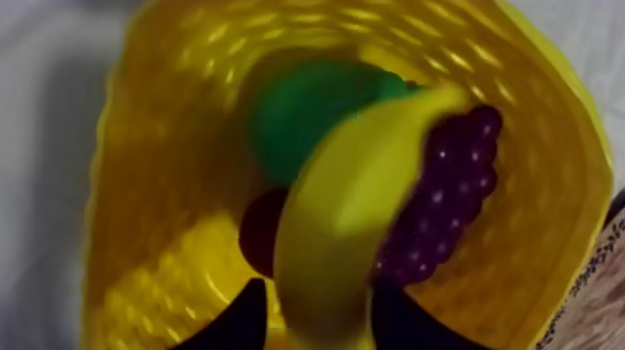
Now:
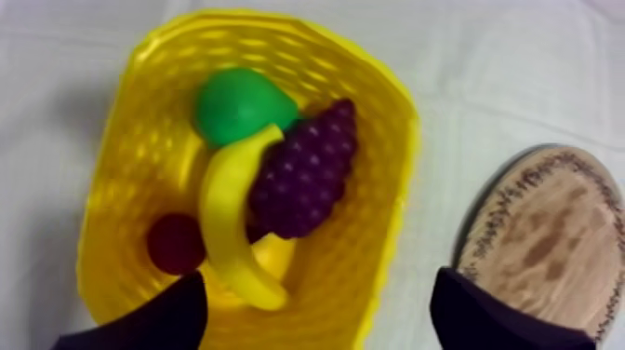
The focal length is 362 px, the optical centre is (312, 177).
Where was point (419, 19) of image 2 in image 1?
out of view
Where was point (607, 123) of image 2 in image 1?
out of view
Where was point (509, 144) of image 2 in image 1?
out of view
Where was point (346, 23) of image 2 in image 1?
out of view
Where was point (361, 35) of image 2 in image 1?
out of view
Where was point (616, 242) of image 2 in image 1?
out of view
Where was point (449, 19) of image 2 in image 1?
out of view
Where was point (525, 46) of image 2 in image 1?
out of view
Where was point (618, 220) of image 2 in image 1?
out of view
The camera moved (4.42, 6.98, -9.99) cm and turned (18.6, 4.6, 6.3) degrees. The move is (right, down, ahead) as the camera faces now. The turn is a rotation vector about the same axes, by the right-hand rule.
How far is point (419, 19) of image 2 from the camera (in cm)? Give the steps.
In image 1: out of view, so can't triangulate
Estimated depth ≈ 33.0 cm
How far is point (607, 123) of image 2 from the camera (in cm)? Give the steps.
In image 1: out of view, so can't triangulate
Estimated depth ≈ 34.6 cm
